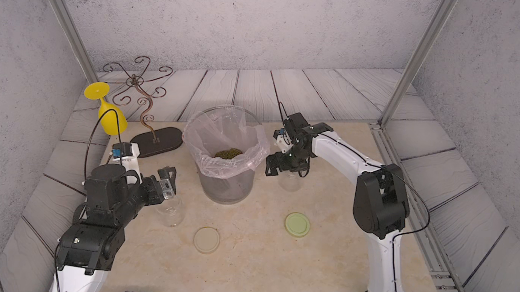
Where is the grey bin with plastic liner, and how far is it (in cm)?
(210, 130), 93.2 cm
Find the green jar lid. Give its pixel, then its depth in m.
(296, 223), 0.926 m
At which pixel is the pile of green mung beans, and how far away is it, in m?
(232, 152), 1.028 m
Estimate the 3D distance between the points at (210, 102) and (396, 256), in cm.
84.4
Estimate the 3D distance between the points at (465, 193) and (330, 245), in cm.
42.4
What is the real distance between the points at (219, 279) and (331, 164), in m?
0.464
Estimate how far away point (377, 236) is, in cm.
57.8
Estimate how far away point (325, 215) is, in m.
0.949
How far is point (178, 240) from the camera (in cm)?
90.2
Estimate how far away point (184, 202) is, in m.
0.987
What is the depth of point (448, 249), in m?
0.905
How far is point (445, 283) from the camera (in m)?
0.830
